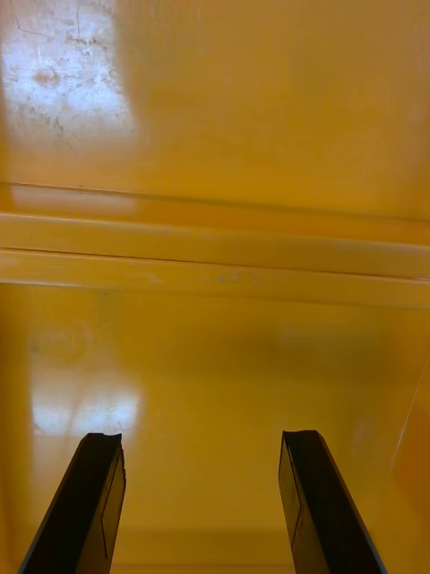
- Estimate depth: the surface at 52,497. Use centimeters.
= 26.9
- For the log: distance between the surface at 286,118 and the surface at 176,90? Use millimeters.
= 61
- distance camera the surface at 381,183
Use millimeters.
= 208
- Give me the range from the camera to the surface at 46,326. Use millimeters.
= 224
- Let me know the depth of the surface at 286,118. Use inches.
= 7.6
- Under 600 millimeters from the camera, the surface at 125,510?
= yep
